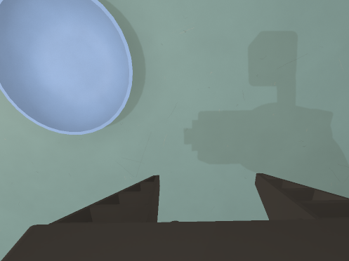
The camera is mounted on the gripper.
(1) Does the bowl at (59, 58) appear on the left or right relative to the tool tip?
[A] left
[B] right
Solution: A
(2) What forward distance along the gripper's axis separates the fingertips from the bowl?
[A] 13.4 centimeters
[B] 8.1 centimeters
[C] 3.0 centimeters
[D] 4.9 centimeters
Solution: A
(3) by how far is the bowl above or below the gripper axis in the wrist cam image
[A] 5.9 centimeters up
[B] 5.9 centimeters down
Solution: A
